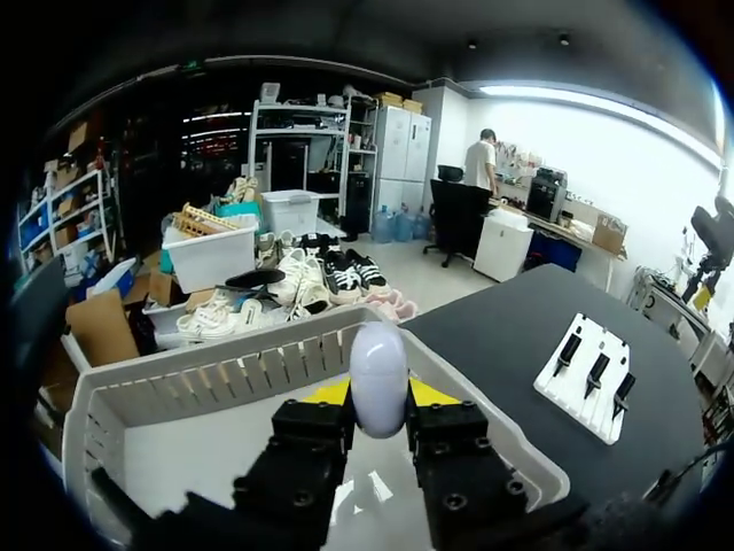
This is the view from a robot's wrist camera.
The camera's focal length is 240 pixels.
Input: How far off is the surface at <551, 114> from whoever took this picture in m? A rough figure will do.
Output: 2.1
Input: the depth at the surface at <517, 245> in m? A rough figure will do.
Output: 2.1
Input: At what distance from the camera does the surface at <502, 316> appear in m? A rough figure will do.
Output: 0.4
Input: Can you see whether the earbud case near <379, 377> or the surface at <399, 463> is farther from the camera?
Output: surface at <399, 463>
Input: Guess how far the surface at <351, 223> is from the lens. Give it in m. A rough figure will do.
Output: 3.1
